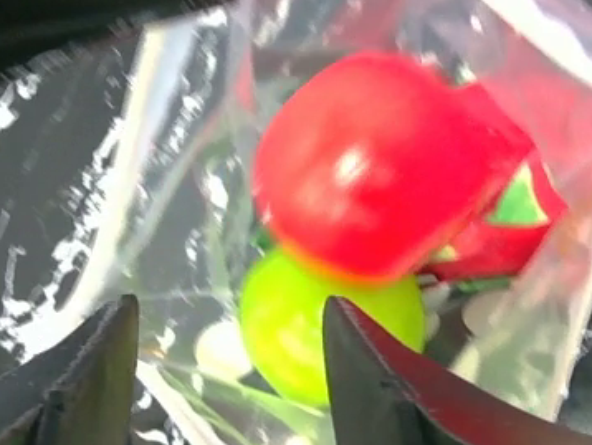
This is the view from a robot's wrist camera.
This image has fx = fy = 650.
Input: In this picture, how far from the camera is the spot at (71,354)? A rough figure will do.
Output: From the viewpoint of this photo, the spot at (71,354) is 10 cm away.
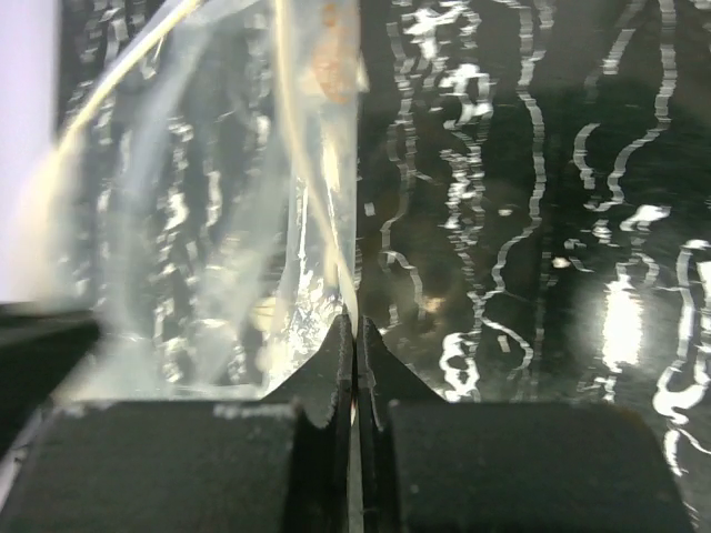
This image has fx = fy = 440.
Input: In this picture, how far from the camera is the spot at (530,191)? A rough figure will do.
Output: From the viewpoint of this photo, the spot at (530,191) is 29 cm away.
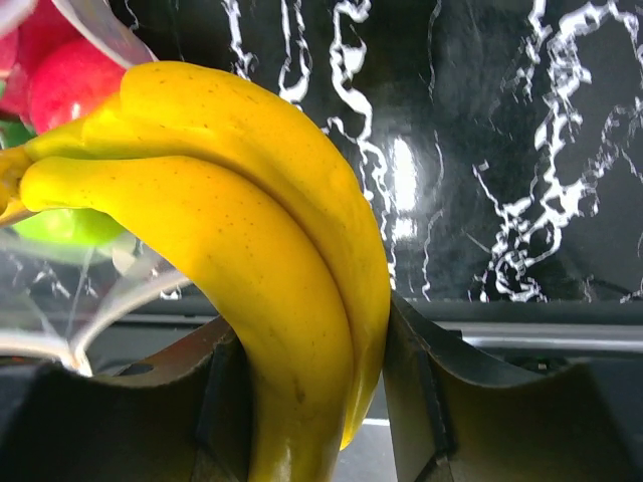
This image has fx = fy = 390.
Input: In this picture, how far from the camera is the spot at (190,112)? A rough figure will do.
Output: From the viewpoint of this photo, the spot at (190,112) is 9 cm away.
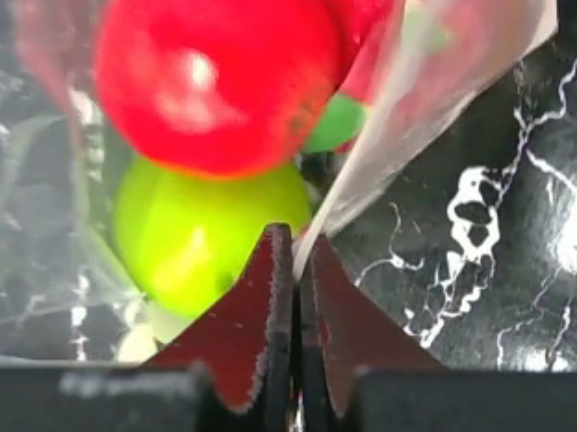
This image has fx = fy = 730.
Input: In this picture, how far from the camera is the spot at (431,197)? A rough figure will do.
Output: From the viewpoint of this photo, the spot at (431,197) is 34 cm away.
